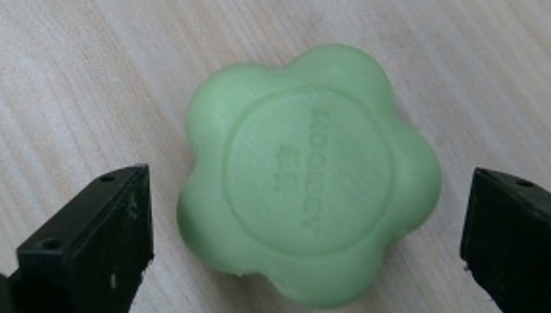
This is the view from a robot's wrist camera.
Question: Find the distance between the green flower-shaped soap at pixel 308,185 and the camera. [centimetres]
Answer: ~9 centimetres.

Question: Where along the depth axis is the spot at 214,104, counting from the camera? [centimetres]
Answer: ~10 centimetres.

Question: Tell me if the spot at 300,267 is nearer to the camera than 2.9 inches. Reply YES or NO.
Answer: NO.

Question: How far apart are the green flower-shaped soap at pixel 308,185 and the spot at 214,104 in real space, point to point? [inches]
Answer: ~1 inch.

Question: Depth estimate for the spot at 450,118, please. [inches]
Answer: ~5 inches.

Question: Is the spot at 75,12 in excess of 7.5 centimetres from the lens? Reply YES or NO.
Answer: YES.

